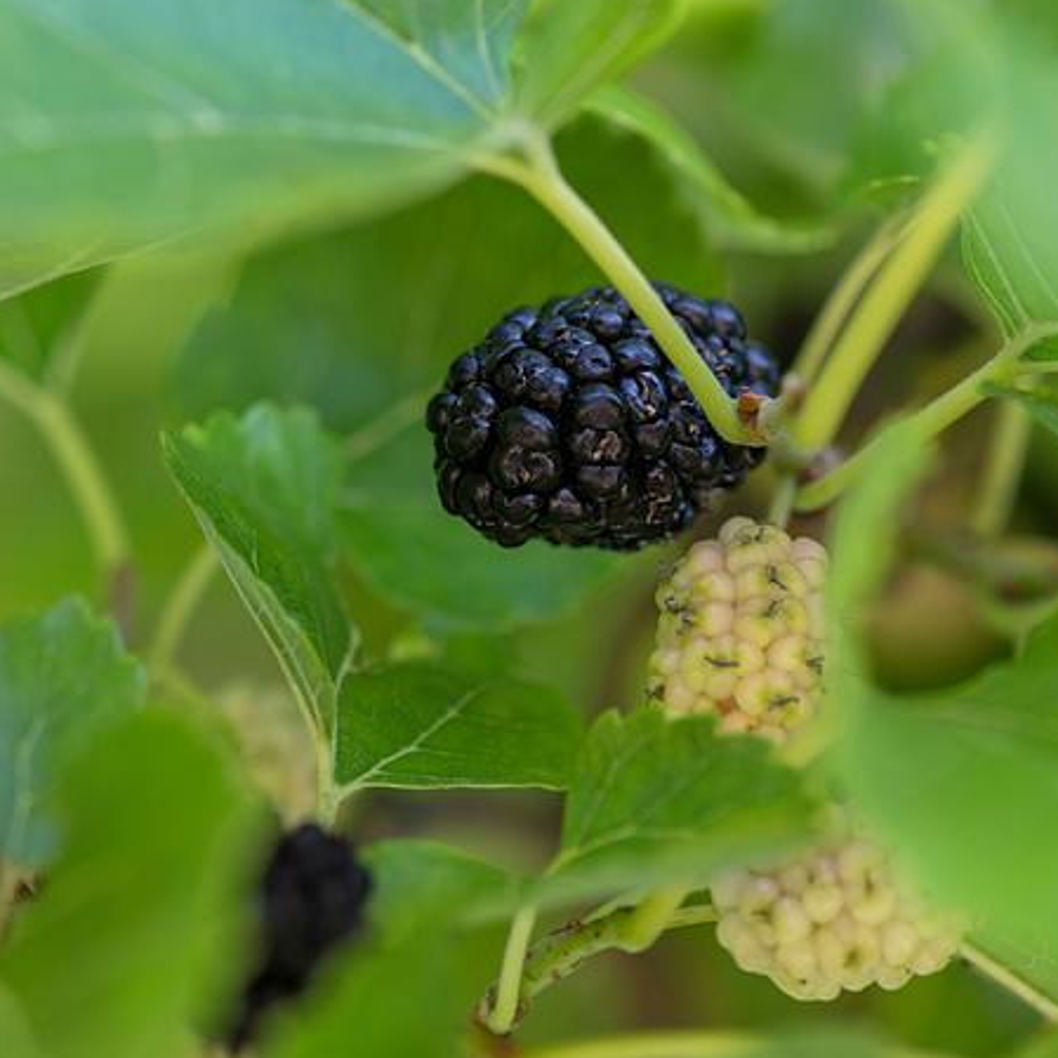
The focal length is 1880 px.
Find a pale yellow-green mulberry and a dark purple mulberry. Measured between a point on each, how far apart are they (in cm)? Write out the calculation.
Pale yellow-green mulberry: pixel (743, 630), depth ≈ 12.0 cm
Dark purple mulberry: pixel (590, 425), depth ≈ 12.1 cm
Offset in the image plane ≈ 1.6 cm
Depth offset = 12.1 - 12.0 = 0.1 cm
Distance = sqrt(offset in the image plane^2 + depth offset^2) = sqrt(1.6^2 + 0.1^2) = 1.6 cm
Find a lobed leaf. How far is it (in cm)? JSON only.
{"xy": [276, 538], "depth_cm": 12.7}
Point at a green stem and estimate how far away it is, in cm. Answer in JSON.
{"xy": [891, 295], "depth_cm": 13.1}
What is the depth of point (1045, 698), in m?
0.11
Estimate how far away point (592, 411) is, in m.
0.12
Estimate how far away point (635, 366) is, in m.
0.12
